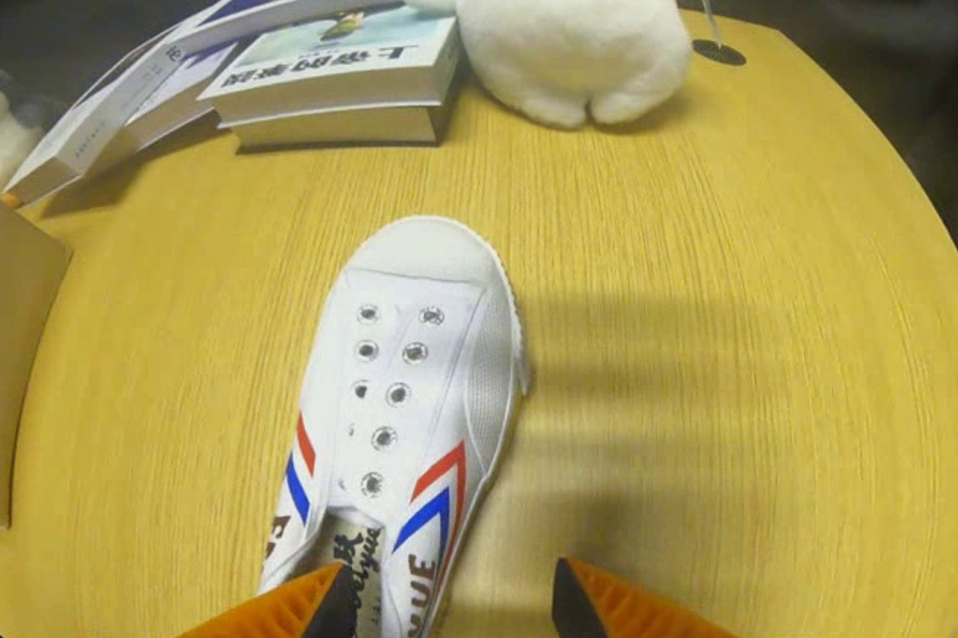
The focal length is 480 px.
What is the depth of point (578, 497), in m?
0.20
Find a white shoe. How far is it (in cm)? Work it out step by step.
Pixel: (398, 421)
Opposite edges: (292, 441), (482, 503)
Size in pixels = √((482 − 292)² + (503 − 441)²) = 200 px
Real size ≈ 7.7 cm
Distance from the camera = focal length × real size ÷ size in pixels = 480 × 7.7 ÷ 200 = 18.5 cm
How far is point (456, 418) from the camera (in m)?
0.17
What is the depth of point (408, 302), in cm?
18.4
